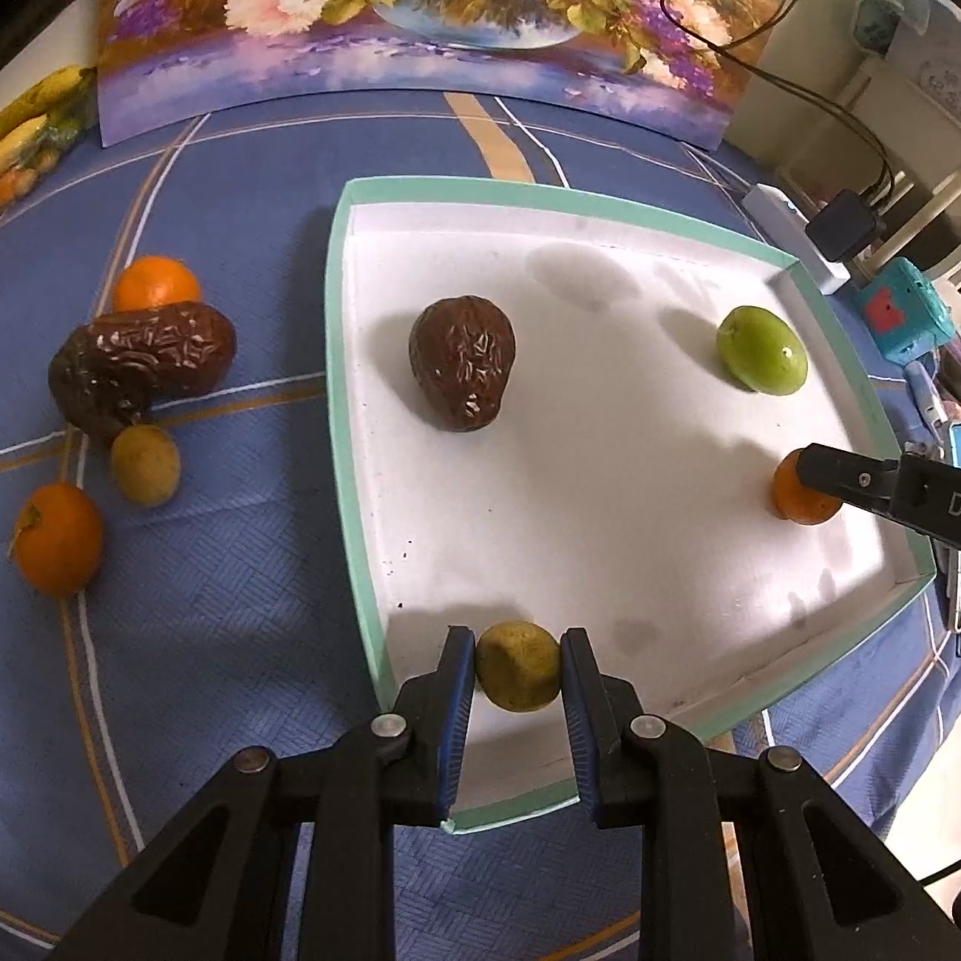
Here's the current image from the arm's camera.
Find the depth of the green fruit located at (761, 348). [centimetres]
Roughly 16.8 centimetres.
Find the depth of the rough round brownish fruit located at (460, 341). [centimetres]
Roughly 12.5 centimetres.
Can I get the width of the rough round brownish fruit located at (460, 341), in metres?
About 0.032 metres, judging by the image.
